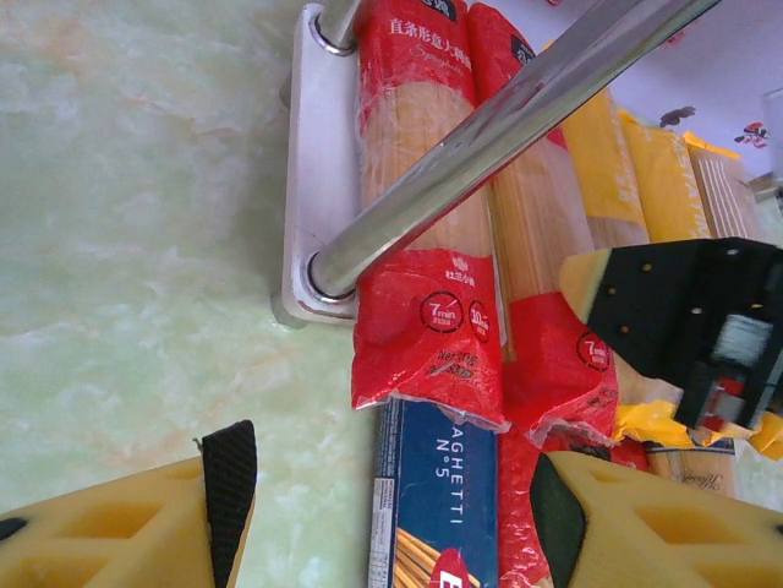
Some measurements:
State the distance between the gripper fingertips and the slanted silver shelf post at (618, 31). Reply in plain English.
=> About 0.096 m.
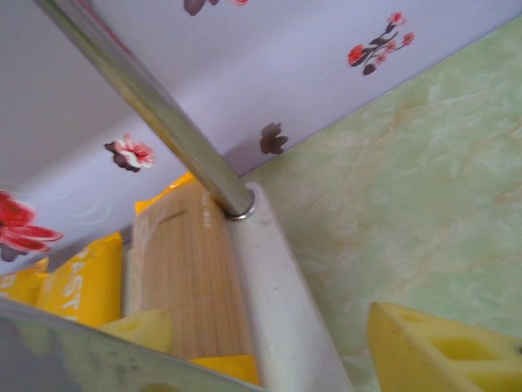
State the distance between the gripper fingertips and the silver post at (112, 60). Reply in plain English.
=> About 0.141 m.
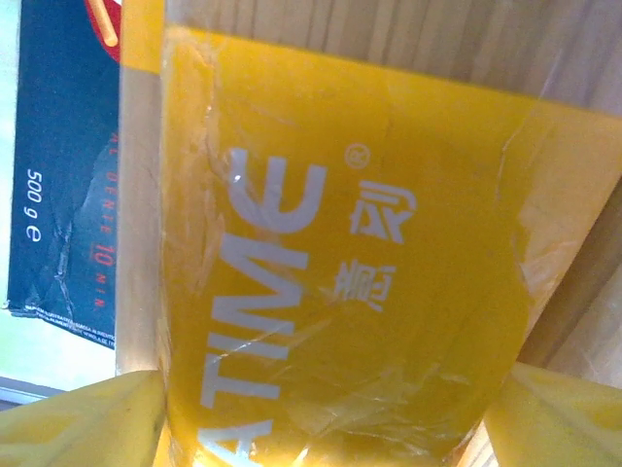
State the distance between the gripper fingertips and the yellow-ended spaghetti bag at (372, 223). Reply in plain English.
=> About 0.051 m.
